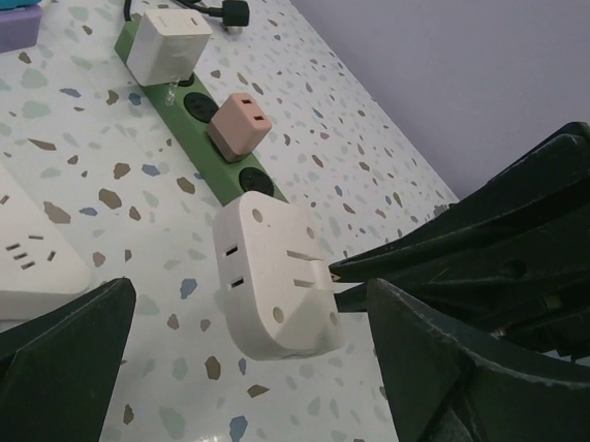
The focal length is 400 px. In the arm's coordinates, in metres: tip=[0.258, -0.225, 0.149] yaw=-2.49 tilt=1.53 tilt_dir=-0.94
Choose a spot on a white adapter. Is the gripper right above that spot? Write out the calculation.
White adapter: pixel (281, 314)
Spot straight below the gripper: (248, 286)
Gap right in the image ≈ 0.010 m
Gap up in the image ≈ -0.010 m
Image right, in the arm's axes = (cos(yaw), sin(yaw)) = (cos(-2.49), sin(-2.49)) = (-0.795, -0.606)
Image up, in the arm's axes = (-sin(yaw), cos(yaw)) = (0.606, -0.795)
Move = gap right · image right + gap up · image up = 0.010 · (-0.795, -0.606) + (-0.010) · (0.606, -0.795) = (-0.014, 0.002) m
New position = tip + move = (0.258, -0.225) + (-0.014, 0.002) = (0.244, -0.223) m
Distance to move = √((-0.014)² + 0.002²) = 0.014 m
Lined up (within 0.02 m)? 0.014 < 0.02, so yes
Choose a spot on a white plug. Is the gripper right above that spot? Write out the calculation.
White plug: pixel (172, 38)
Spot straight below the gripper: (248, 286)
Gap right in the image ≈ -0.045 m
Gap up in the image ≈ 0.234 m
Image right, in the arm's axes = (cos(yaw), sin(yaw)) = (cos(-2.49), sin(-2.49)) = (-0.795, -0.606)
Image up, in the arm's axes = (-sin(yaw), cos(yaw)) = (0.606, -0.795)
Move = gap right · image right + gap up · image up = -0.045 · (-0.795, -0.606) + 0.234 · (0.606, -0.795) = (0.178, -0.159) m
New position = tip + move = (0.258, -0.225) + (0.178, -0.159) = (0.436, -0.384) m
Distance to move = √(0.178² + (-0.159)²) = 0.239 m
Lined up (within 0.02 m)? 0.239 ≥ 0.02, so no
